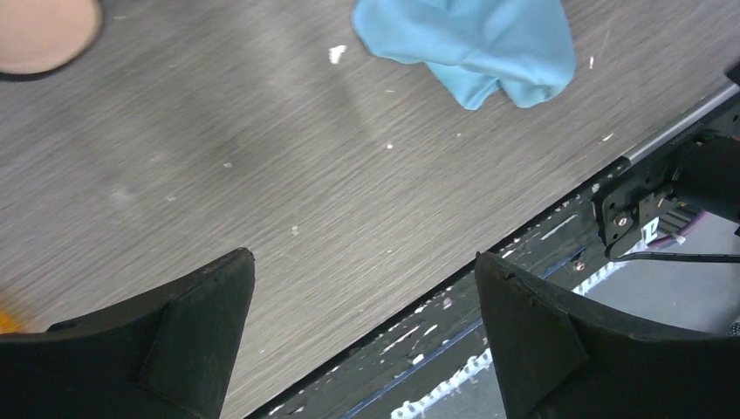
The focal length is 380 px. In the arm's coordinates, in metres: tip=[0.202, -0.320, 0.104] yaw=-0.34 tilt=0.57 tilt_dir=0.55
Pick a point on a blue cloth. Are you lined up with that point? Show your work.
Blue cloth: pixel (491, 45)
Where the gripper would land: (309, 182)
Offset right in the picture ≈ 0.094 m
Offset up in the picture ≈ 0.076 m
Picture right, in the arm's axes = (cos(yaw), sin(yaw)) = (cos(-0.34), sin(-0.34)) = (0.943, -0.333)
Picture up, in the arm's axes = (-sin(yaw), cos(yaw)) = (0.333, 0.943)
Move = offset right × picture right + offset up × picture up = 0.094 × (0.943, -0.333) + 0.076 × (0.333, 0.943) = (0.114, 0.040) m
Target = tip + move = (0.202, -0.320) + (0.114, 0.040) = (0.316, -0.280) m
Distance to move = √(0.114² + 0.040²) = 0.121 m
Lined up (within 0.02 m)? 0.121 ≥ 0.02, so no
